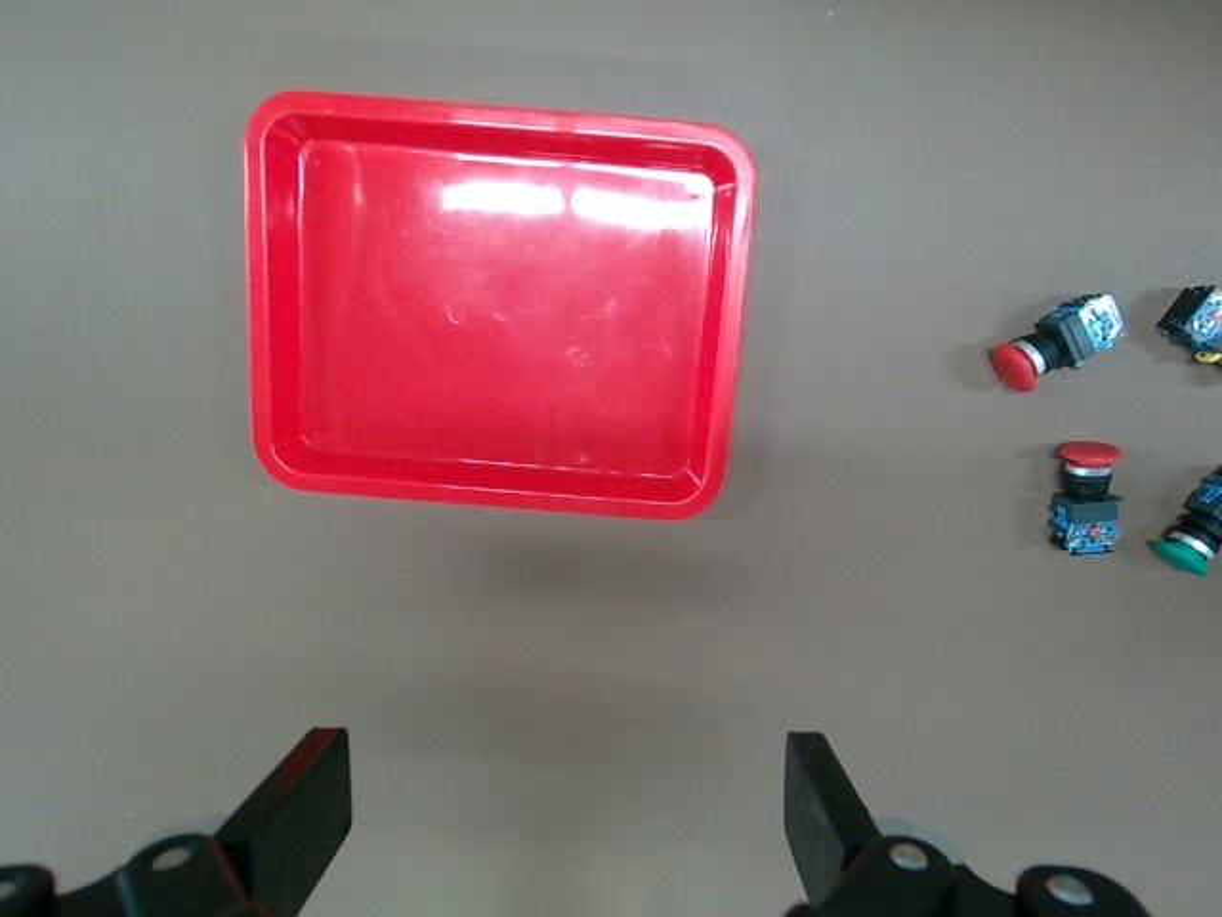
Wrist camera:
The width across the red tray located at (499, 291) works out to 32.7 centimeters.
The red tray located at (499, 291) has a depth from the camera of 51.7 centimeters.
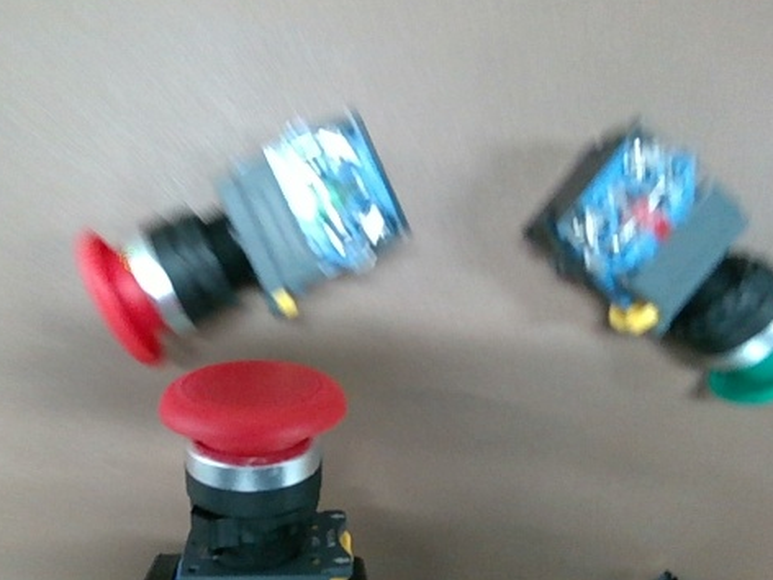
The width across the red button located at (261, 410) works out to 3.9 centimeters.
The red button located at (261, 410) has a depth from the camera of 13.1 centimeters.
